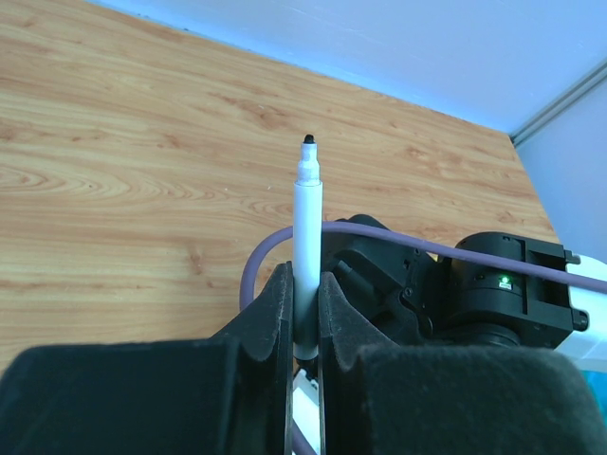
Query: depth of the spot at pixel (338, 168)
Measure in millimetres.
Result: roughly 619 mm
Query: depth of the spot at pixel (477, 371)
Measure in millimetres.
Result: roughly 33 mm
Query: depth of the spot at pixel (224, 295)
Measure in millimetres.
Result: roughly 431 mm
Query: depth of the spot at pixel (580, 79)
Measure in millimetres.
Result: roughly 847 mm
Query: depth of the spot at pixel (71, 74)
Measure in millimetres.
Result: roughly 486 mm
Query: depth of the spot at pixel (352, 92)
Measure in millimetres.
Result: roughly 746 mm
